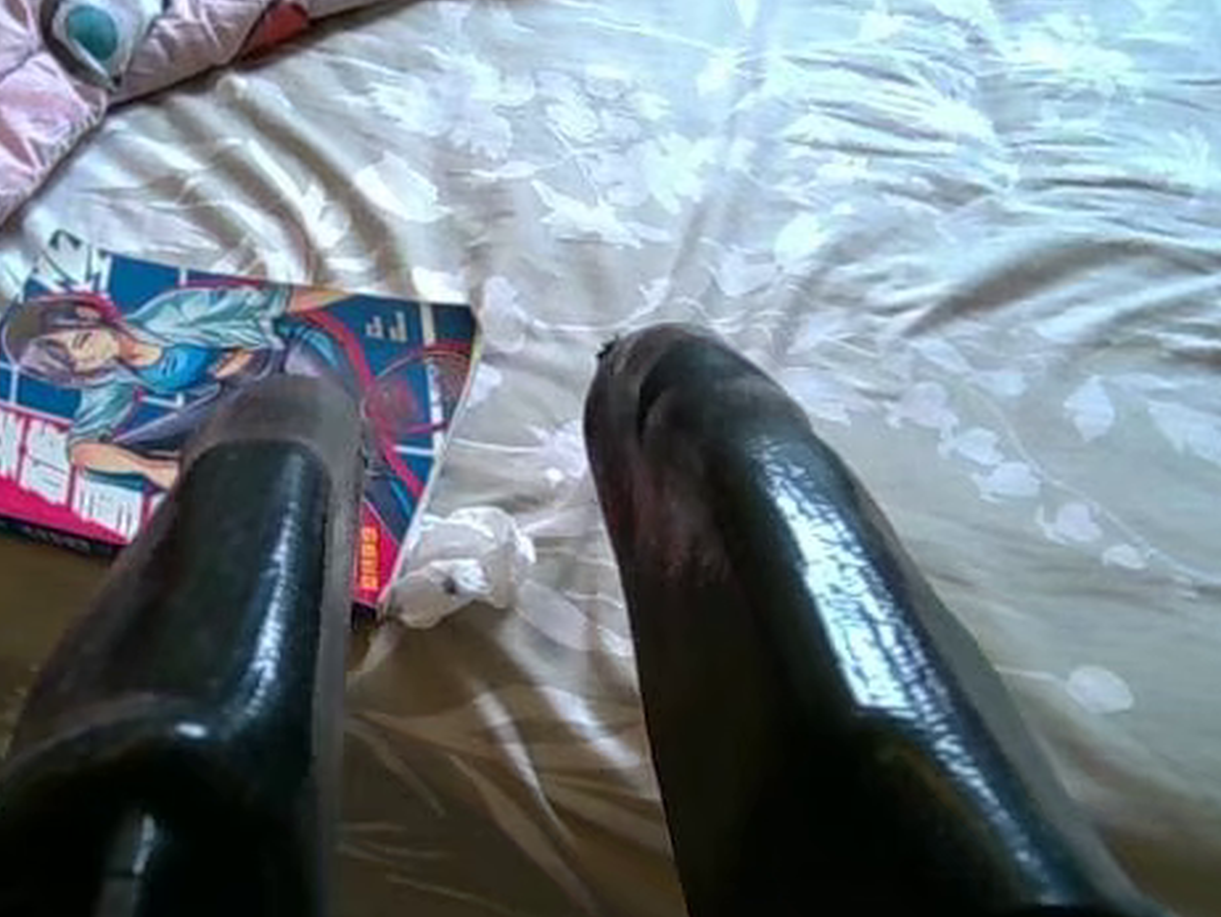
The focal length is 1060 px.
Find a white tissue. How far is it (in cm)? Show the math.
Location: (474, 556)
Edges: (397, 579), (530, 544)
Apparent size = sqrt((530 - 397)^2 + (579 - 544)^2) = 138 px
Actual size: about 5.4 cm
Depth = focal length * actual size / apparent size = 1060 * 5.4 / 138 = 41.5 cm
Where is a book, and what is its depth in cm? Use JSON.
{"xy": [75, 410], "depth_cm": 46.4}
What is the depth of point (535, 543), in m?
0.439
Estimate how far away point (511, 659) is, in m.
0.418
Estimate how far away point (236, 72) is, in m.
0.625
